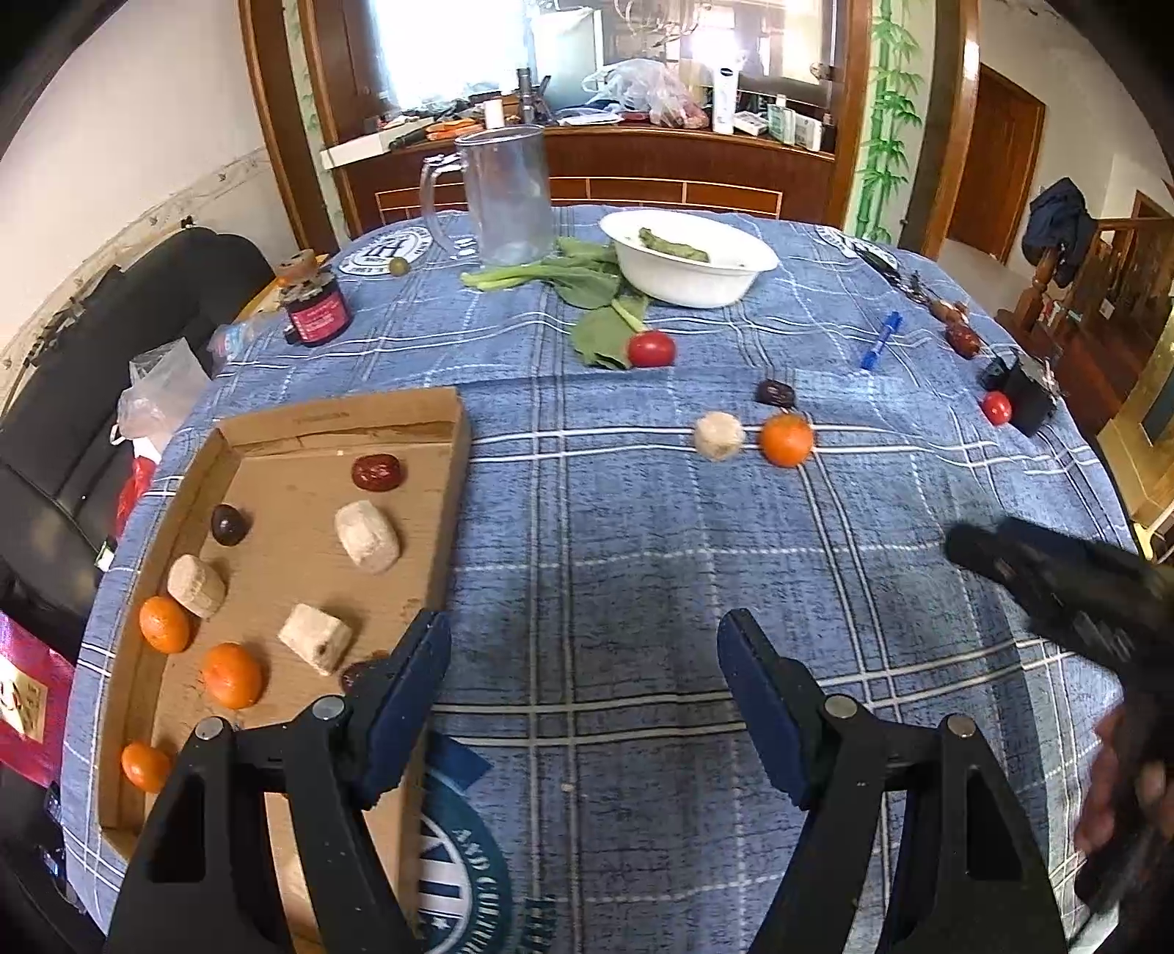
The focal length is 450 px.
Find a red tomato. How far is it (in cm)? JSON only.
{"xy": [650, 349], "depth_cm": 28.4}
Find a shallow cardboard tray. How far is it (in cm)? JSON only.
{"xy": [279, 465], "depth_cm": 26.3}
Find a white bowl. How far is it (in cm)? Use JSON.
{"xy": [715, 282], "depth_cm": 31.2}
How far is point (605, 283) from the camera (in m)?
0.34
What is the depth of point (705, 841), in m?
0.14
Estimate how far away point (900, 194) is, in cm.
69.5
